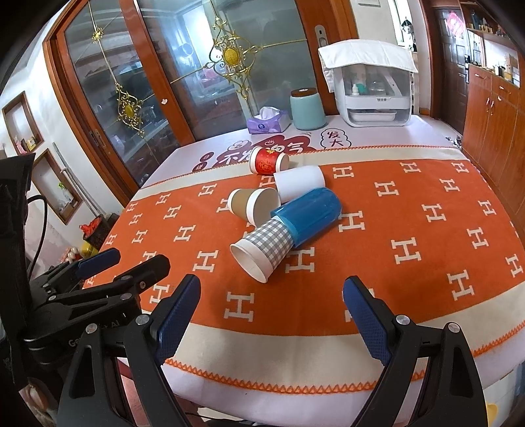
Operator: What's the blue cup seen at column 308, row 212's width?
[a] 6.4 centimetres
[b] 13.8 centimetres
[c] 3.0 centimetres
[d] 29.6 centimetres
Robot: a
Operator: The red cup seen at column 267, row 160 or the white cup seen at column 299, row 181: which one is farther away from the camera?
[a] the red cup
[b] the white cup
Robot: a
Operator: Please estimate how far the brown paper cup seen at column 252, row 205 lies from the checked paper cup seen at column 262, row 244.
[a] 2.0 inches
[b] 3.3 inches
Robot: b
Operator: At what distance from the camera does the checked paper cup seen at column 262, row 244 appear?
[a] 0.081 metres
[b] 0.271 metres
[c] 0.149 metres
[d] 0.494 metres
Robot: b
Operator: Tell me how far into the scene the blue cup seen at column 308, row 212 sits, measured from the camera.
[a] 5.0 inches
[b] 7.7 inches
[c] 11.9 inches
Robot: c
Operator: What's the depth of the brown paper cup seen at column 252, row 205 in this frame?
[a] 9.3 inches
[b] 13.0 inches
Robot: b
